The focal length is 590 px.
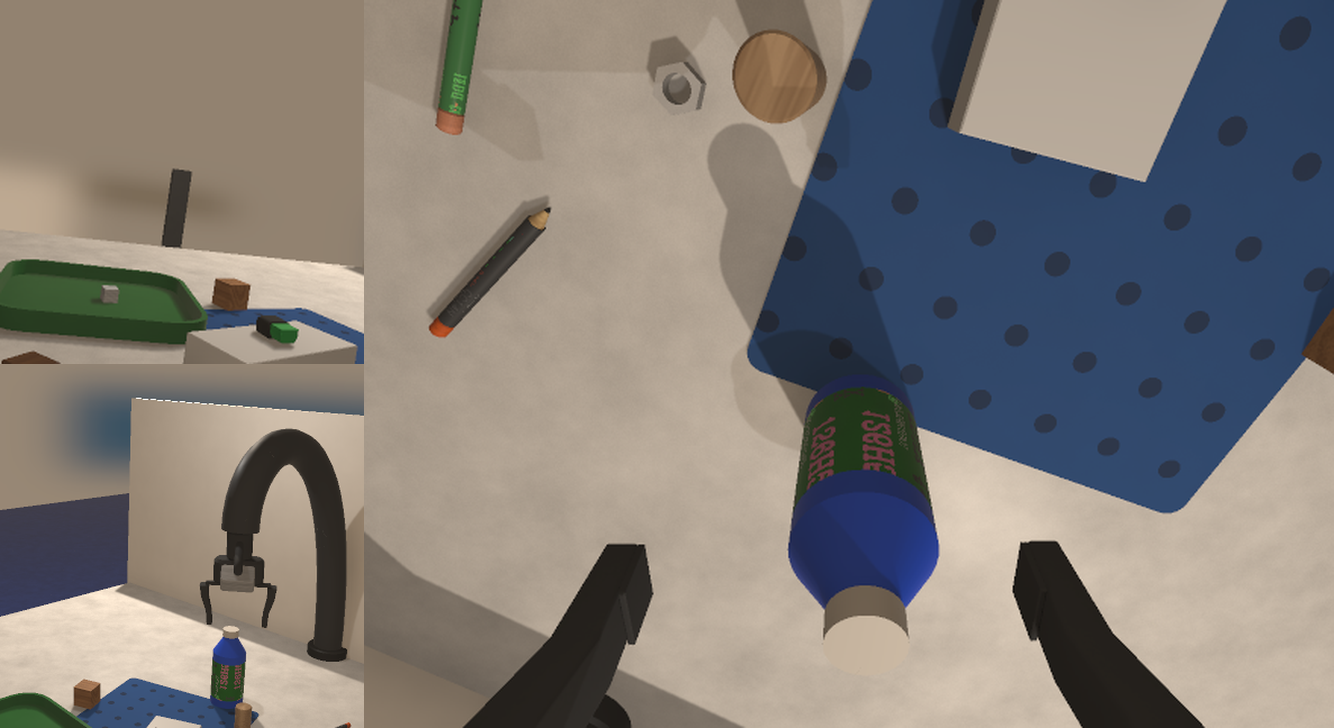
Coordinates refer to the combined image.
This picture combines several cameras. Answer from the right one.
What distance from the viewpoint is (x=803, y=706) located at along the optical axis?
44.7 cm

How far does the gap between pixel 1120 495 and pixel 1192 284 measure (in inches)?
5.25

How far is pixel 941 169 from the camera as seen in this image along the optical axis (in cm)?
27.7

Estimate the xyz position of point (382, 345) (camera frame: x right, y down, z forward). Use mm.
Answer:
(-254, -10, 318)

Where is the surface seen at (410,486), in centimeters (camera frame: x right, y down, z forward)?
(-26.9, 7.6, 35.9)

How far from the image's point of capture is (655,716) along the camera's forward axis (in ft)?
1.488

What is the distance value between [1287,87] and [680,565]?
0.415 metres

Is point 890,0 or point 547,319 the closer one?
point 890,0

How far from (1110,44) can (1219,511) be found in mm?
286

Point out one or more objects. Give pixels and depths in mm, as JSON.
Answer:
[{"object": "pen", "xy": [490, 274], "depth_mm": 291}, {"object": "cylinder", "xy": [779, 75], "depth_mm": 183}, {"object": "bottle", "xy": [862, 521], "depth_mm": 225}, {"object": "nut", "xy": [664, 93], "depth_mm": 257}]

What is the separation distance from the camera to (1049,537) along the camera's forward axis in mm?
375

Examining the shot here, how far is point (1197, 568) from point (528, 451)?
0.426 meters

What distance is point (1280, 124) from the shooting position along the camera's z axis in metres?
0.268

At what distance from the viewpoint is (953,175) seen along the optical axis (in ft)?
0.911

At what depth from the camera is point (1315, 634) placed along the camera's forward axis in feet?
1.352

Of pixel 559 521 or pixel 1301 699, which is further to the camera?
pixel 1301 699

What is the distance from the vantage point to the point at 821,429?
0.286m
